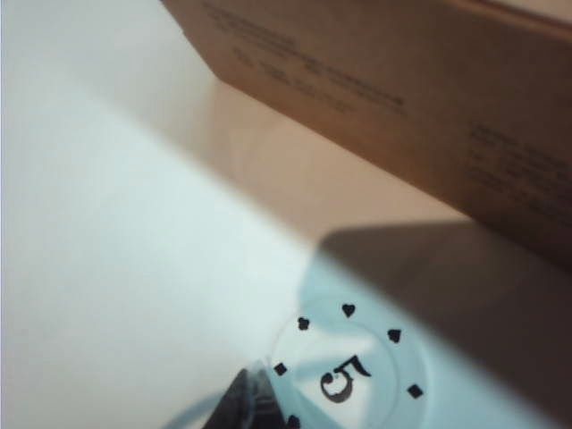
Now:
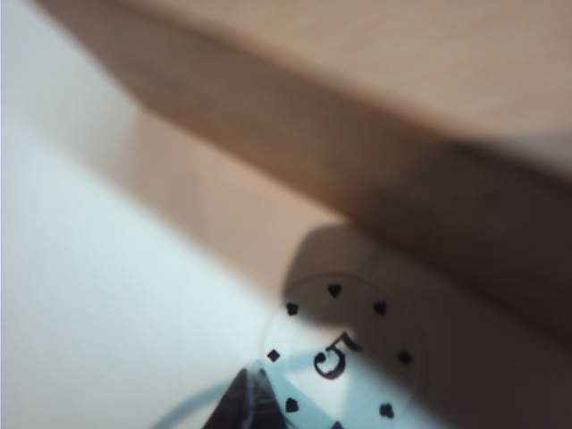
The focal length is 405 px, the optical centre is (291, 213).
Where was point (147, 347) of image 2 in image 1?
[234, 329]
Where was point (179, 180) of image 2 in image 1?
[271, 160]
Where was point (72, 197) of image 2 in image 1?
[158, 170]
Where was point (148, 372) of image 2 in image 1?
[235, 355]
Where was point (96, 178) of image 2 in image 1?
[184, 153]
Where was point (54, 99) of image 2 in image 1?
[140, 71]
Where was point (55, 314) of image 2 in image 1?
[138, 287]
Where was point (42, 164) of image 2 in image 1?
[126, 135]
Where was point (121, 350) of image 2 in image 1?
[207, 330]
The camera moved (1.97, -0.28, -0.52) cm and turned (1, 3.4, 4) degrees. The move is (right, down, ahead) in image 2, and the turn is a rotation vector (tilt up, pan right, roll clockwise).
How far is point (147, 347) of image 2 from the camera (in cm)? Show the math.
Same point in image 1: (234, 329)
Lens distortion: small
Without the rotation = (234, 329) rotated by (-1, -3.4, -4) degrees = (218, 342)
Disparity in x = 218 - 147 = 71 px
Pixels from centre = 218 - 291 = -73 px
Depth = (focal length * move right - pixels from centre * move ahead) / disparity = (405 * 1.97 - (-73) * (-0.52)) / 71 = (797.85 - 37.96) / 71 = 759.89 / 71 = 10.7 cm
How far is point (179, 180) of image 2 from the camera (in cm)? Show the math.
Same point in image 1: (271, 160)
Lens distortion: small
Without the rotation = (271, 160) rotated by (-1, -3.4, -4) degrees = (243, 169)
Disparity in x = 243 - 179 = 64 px
Pixels from centre = 243 - 291 = -48 px
Depth = (focal length * move right - pixels from centre * move ahead) / disparity = (405 * 1.97 - (-48) * (-0.52)) / 64 = (797.85 - 24.96) / 64 = 772.89 / 64 = 12.1 cm
